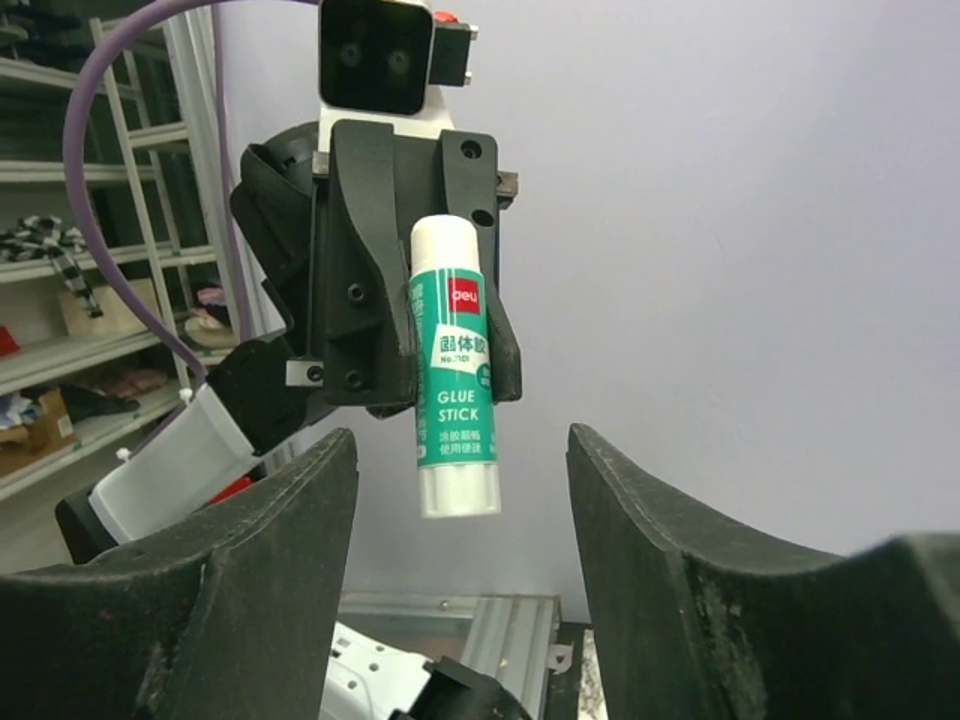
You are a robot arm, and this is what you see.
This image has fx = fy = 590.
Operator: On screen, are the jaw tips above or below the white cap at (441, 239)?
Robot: Below.
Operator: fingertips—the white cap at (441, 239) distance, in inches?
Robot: 2.0 in.
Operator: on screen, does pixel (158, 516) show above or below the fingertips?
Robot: Below.
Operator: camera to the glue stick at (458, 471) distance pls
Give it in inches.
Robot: 5.2 in.
